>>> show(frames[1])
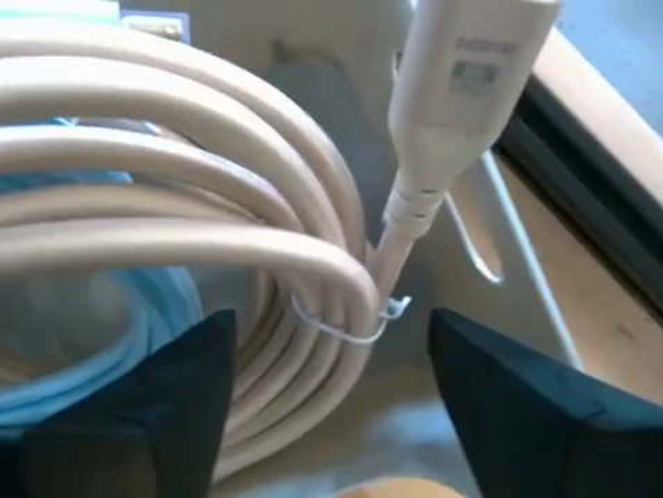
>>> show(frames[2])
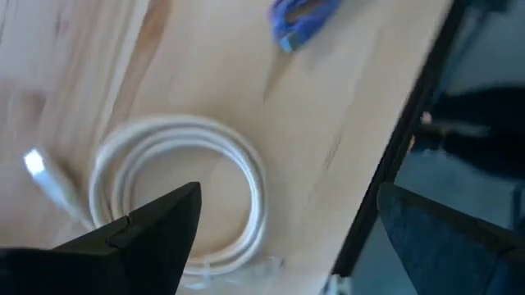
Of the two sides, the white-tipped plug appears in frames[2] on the left.
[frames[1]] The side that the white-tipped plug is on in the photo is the right.
